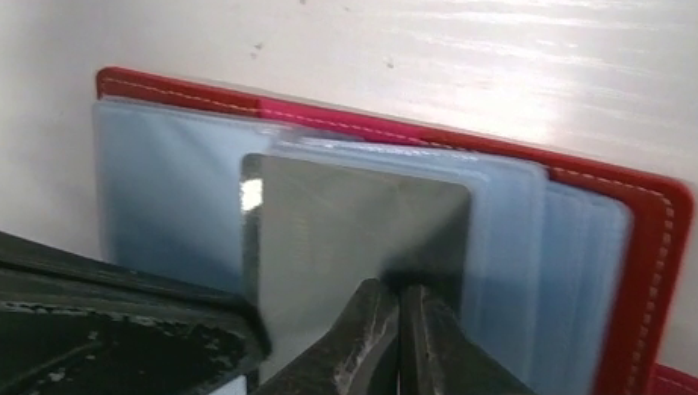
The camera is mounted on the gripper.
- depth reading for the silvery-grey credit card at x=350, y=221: 6.1 inches
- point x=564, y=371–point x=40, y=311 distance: 4.5 inches
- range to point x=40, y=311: 5.7 inches
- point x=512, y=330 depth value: 5.6 inches
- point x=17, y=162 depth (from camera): 9.0 inches
